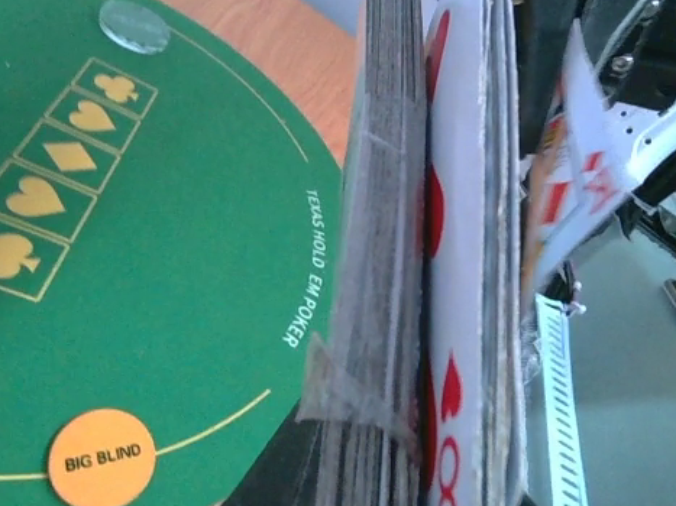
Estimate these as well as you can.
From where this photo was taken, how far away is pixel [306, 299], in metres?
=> 0.42m
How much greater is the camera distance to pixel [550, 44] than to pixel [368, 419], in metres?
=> 0.08m
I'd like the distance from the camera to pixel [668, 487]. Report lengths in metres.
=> 0.52m
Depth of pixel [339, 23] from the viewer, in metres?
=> 0.79m
